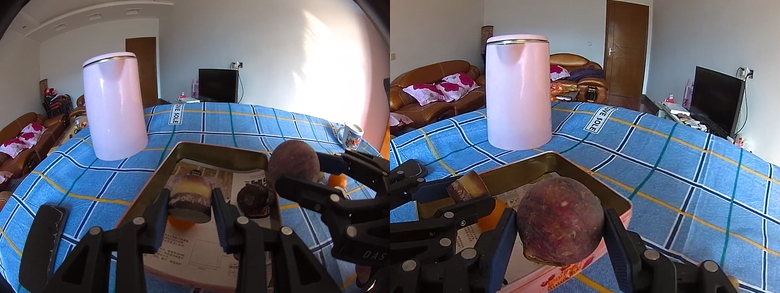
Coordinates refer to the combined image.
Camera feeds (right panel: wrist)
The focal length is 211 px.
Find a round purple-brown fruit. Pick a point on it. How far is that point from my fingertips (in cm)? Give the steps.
Where the fingertips would meet: at (560, 217), depth ≈ 12.9 cm
Round purple-brown fruit: at (560, 225), depth ≈ 9.4 cm
Ahead = object depth − fingertip depth = 9.4 − 12.9 = -3.5 cm
Right of the fingertips ≈ 0.0 cm
Down from the fingertips ≈ -0.5 cm
Distance = √(ahead² + right² + down²) = √((-3.5)² + 0.0² + (-0.5)²) = 3.5 cm
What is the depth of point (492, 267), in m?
0.072
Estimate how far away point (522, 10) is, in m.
3.469
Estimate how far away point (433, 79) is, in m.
2.283
